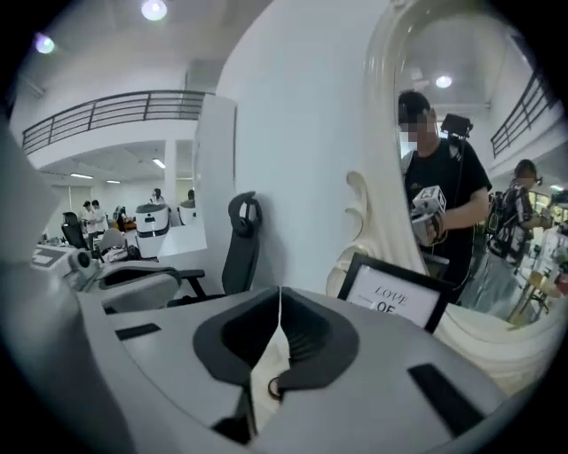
[request] Distance, the surface at (240, 169) to the surface at (399, 278)?
A) 18 in
B) 37 in
[reply] B) 37 in
[request] Distance, the surface at (391, 223) to the surface at (312, 185)?
A) 5 in
B) 9 in
[reply] B) 9 in
[request] Distance, the surface at (366, 146) to the surface at (382, 254)?
A) 4 in
B) 7 in
C) 2 in
[reply] B) 7 in
[request] Figure out whether the surface at (391, 223) or the surface at (240, 169) is nearer the camera.
A) the surface at (240, 169)
B) the surface at (391, 223)
[reply] B) the surface at (391, 223)
[request] the depth at the surface at (382, 254)?
A) 14 in
B) 7 in
[reply] B) 7 in
[request] Is the surface at (312, 185) nearer the camera than the surface at (399, 278), or is it the reverse?
A) the surface at (312, 185)
B) the surface at (399, 278)
[reply] B) the surface at (399, 278)
